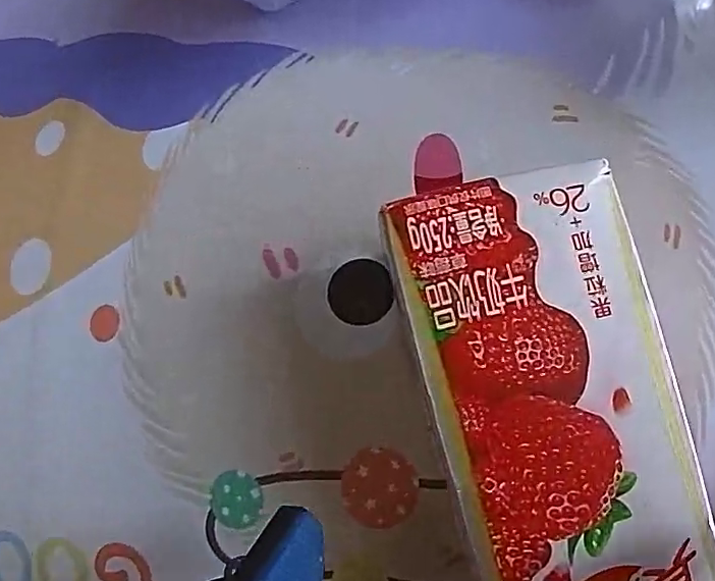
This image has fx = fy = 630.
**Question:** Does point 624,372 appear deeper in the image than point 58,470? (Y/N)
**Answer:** N

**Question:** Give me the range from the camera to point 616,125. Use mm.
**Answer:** From the lens, point 616,125 is about 194 millimeters away.

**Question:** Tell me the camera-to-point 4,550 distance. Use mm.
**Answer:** Measured from the camera, point 4,550 is 178 millimeters away.

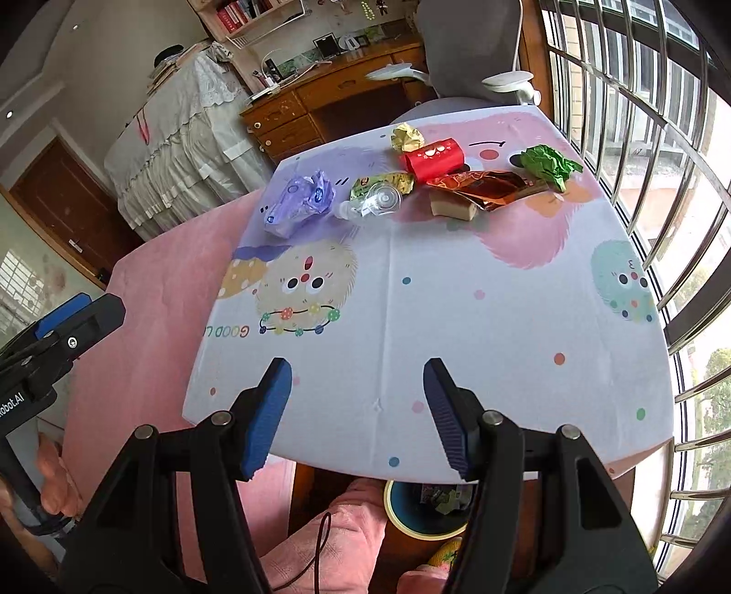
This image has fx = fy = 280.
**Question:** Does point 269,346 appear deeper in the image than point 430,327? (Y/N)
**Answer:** Y

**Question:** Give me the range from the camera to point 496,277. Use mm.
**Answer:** From the lens, point 496,277 is about 341 millimeters away.

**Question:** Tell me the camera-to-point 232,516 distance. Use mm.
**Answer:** Measured from the camera, point 232,516 is 44 millimeters away.

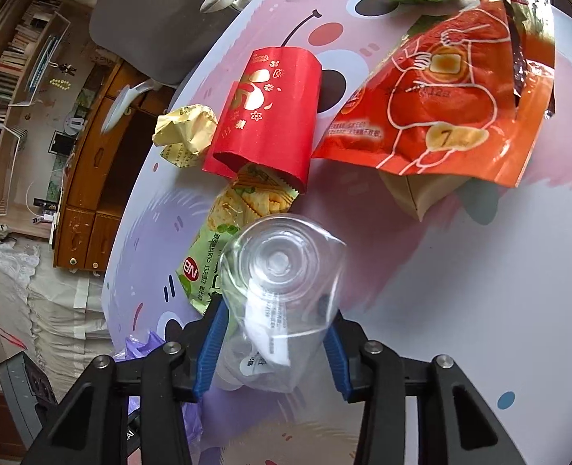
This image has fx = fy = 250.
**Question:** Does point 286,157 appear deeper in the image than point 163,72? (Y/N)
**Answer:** N

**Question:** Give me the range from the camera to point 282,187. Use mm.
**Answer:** From the lens, point 282,187 is about 139 millimeters away.

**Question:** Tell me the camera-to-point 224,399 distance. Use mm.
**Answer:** Measured from the camera, point 224,399 is 157 millimeters away.

